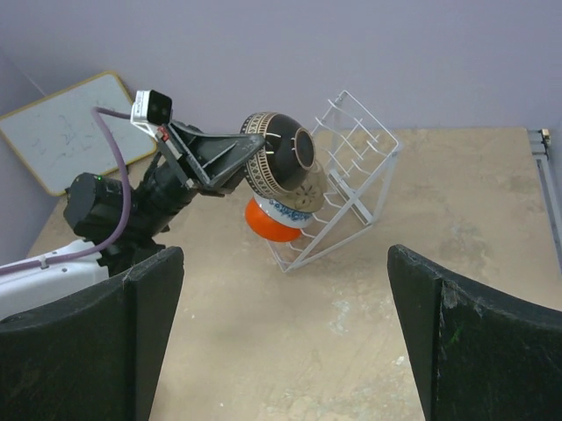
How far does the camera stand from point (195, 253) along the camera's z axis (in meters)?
0.722

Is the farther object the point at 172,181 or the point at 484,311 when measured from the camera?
the point at 172,181

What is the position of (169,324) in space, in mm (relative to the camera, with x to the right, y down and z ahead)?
(-46, 43, 134)

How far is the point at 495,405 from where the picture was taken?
0.072 metres

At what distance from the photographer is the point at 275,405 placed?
54.4 centimetres

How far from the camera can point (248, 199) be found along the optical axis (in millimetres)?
766

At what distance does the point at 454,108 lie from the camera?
71.7 centimetres

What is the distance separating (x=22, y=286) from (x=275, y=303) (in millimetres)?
385

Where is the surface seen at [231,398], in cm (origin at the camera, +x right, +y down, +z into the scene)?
(-9.1, 30.2, 56.3)

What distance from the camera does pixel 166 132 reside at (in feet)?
1.340

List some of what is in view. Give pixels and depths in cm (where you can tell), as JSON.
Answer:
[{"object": "orange bowl", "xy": [269, 224], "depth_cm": 57.5}, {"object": "blue-patterned bowl", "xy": [288, 216], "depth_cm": 56.2}, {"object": "dish rack", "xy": [351, 189]}, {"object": "tan-and-dark-brown bowl", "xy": [276, 153], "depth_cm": 40.9}]

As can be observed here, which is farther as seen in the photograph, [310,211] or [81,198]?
[310,211]

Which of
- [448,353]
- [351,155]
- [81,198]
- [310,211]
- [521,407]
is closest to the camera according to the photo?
[521,407]

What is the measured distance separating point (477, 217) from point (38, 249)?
0.977 metres

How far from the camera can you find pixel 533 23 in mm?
553

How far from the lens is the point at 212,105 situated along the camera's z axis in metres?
0.838

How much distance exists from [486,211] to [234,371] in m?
0.537

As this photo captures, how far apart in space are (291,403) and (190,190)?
370 mm
